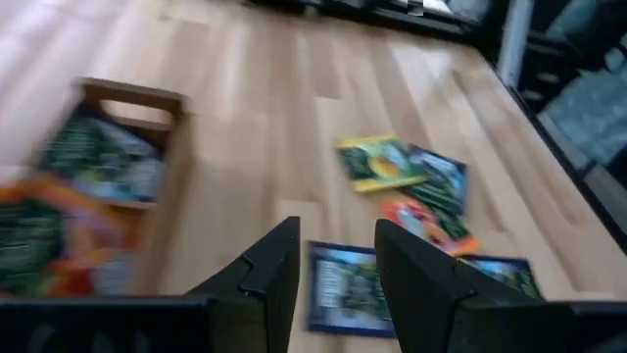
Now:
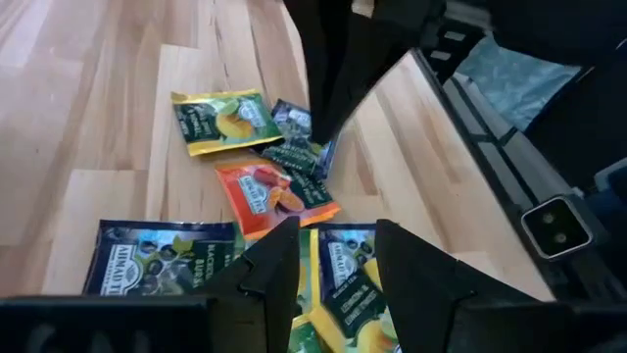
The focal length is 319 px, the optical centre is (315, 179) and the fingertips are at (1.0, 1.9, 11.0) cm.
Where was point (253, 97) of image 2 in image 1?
[392, 142]
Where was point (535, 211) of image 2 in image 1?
out of view
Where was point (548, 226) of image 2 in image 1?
out of view
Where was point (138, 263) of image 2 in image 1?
[338, 276]
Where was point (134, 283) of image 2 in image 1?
[340, 292]
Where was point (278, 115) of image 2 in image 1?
[415, 158]
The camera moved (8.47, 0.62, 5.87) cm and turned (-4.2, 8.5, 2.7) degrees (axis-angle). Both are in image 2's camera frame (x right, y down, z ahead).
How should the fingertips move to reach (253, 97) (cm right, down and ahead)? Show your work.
Same point in image 1: (392, 142)
Lens distortion: small
Corrected for the turn = (392, 142) rotated by (4.2, -8.5, -2.7) degrees = (342, 117)
Parallax in x = 342 - 253 = 89 px
Pixels from centre = 342 - 315 = 27 px
Depth = (focal length · move right - pixels from centre · move ahead) / parallax = (319 · 8.47 - 27 · 5.87) / 89 = (2701.93 - 158.49) / 89 = 2543.44 / 89 = 28.6 cm
Right of the camera = (x - centre x) · depth / focal length = (253 - 315) · 28.6 / 319 = -5.6 cm
Down from the camera = (y - centre y) · depth / focal length = (97 - 179) · 28.6 / 319 = -7.4 cm
From the fingertips = (right, down, depth) - fingertips = (-5.6, -7.4, 28.6) - (1.0, 1.9, 11.0) = (-6.6, -9.3, 17.6) cm
Between the fingers? no
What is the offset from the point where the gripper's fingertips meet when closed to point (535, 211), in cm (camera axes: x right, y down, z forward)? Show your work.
Same point in image 1: out of view, so can't triangulate
Depth by eye ≈ 28.5 cm
Right of the camera ≈ 19.9 cm
Down from the camera ≈ 2.9 cm
From the fingertips = (right, down, depth) - fingertips = (19.9, 2.9, 28.5) - (1.0, 1.9, 11.0) = (18.9, 1.0, 17.5) cm
Between the fingers? no
